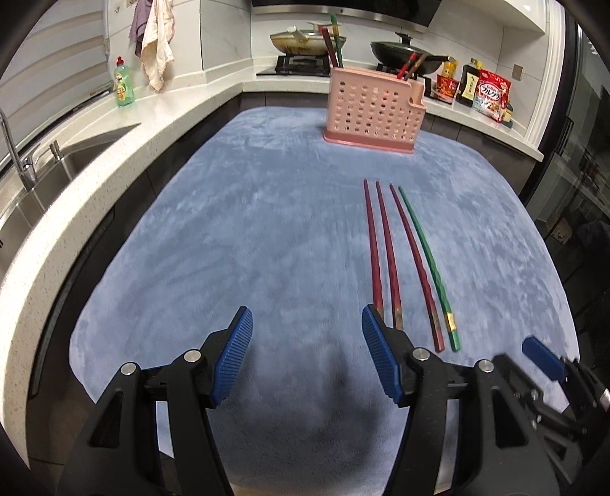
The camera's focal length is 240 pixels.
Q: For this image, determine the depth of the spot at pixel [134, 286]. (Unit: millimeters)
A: 192 millimeters
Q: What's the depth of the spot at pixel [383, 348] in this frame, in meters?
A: 0.083 meters
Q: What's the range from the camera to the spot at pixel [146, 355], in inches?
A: 6.0 inches
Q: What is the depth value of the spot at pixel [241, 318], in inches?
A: 4.2 inches
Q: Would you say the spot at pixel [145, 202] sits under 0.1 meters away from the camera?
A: nope
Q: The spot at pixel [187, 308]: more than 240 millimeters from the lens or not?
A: nope
